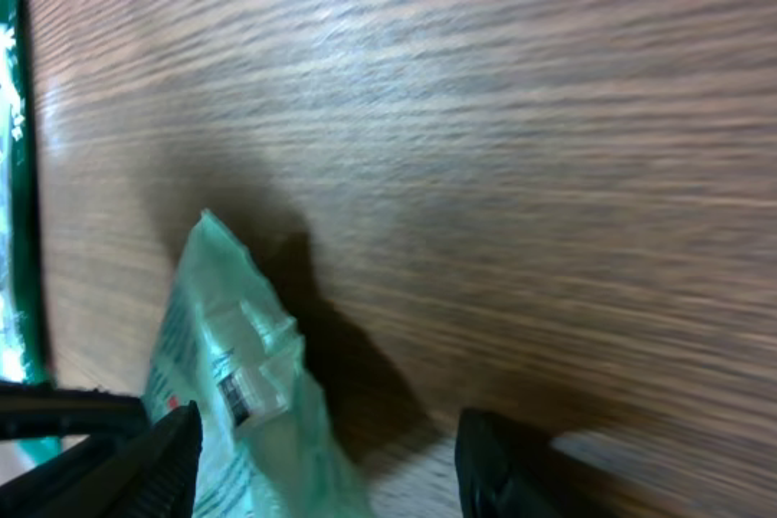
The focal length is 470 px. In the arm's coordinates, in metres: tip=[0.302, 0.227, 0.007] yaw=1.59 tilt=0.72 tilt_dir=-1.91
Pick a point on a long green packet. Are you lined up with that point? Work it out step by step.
Long green packet: pixel (278, 474)
Going straight down, the gripper lands at: (384, 392)
Offset right in the picture ~ -0.006 m
Offset up in the picture ~ -0.009 m
Picture right, in the arm's axes = (cos(yaw), sin(yaw)) = (cos(1.59), sin(1.59)) = (-0.019, 1.000)
Picture up, in the arm's axes = (-sin(yaw), cos(yaw)) = (-1.000, -0.019)
Move = offset right * picture right + offset up * picture up = -0.006 * (-0.019, 1.000) + (-0.009) * (-1.000, -0.019) = (0.009, -0.006) m
New position = tip + move = (0.302, 0.227) + (0.009, -0.006) = (0.311, 0.221) m
Length of the move = sqrt(0.009**2 + (-0.006)**2) = 0.011 m
Lined up (within 0.02 m)? 0.011 < 0.02, so yes
